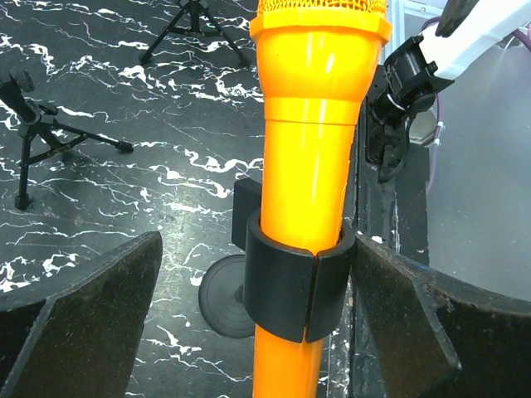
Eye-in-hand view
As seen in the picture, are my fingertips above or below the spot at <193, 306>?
above

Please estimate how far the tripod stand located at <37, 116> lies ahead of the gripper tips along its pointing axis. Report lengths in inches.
approximately 9.2 in

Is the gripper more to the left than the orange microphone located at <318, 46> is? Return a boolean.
true

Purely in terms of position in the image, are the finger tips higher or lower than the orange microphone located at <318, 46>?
lower

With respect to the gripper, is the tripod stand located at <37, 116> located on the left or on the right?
left

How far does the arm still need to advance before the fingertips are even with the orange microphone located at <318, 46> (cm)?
approximately 2.0 cm

